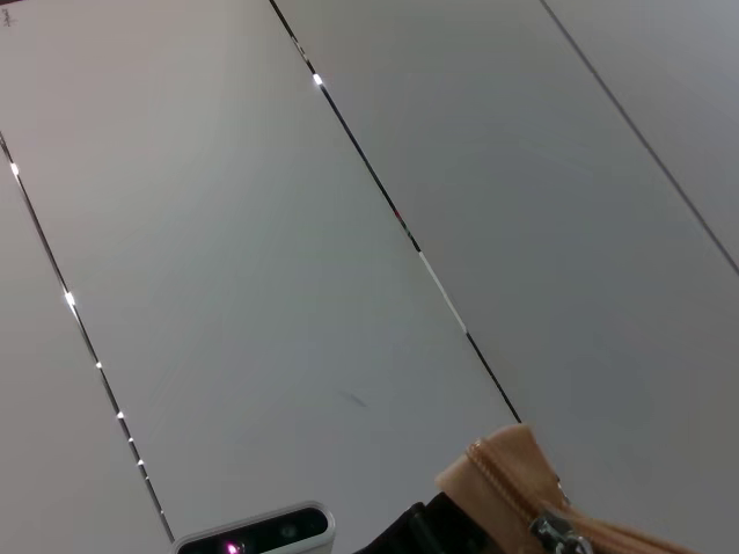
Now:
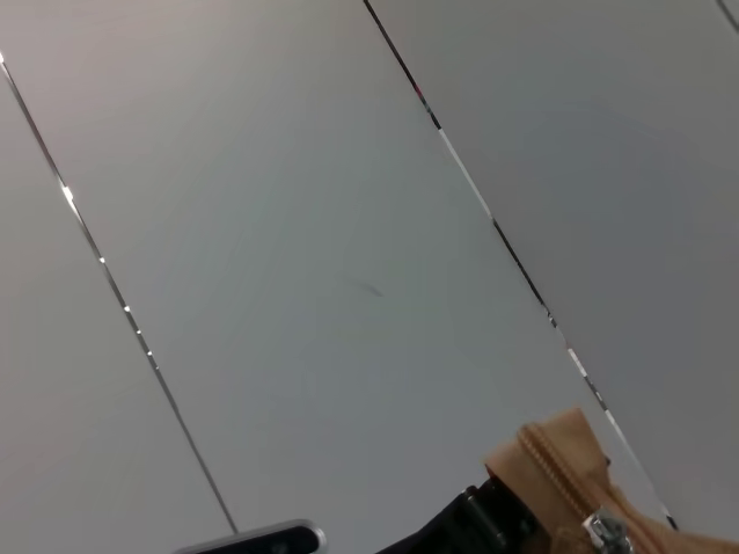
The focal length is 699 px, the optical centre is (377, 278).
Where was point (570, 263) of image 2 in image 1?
[539, 374]
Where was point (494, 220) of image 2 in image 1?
[467, 333]
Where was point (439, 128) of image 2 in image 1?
[419, 250]
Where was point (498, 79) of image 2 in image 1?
[470, 207]
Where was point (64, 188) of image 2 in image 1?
[66, 294]
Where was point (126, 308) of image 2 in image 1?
[120, 415]
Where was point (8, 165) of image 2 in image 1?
[17, 274]
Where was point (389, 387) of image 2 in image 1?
[369, 493]
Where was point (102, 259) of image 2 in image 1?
[99, 364]
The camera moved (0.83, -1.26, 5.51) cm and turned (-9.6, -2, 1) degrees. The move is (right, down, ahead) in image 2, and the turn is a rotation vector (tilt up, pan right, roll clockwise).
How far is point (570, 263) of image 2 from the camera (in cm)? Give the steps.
Same point in image 1: (539, 374)
Lens distortion: small
Without the rotation = (539, 374) rotated by (9.6, 2, -1) degrees = (564, 254)
Parallax in y = 254 − 263 = -9 px, too small to triangulate
Depth by eye ≈ 72.7 cm
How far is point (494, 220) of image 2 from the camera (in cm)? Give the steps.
Same point in image 1: (467, 333)
Lens distortion: small
Without the rotation = (467, 333) rotated by (9.6, 2, -1) degrees = (492, 214)
Parallax in y = 214 − 220 = -6 px, too small to triangulate
Depth by eye ≈ 80.8 cm
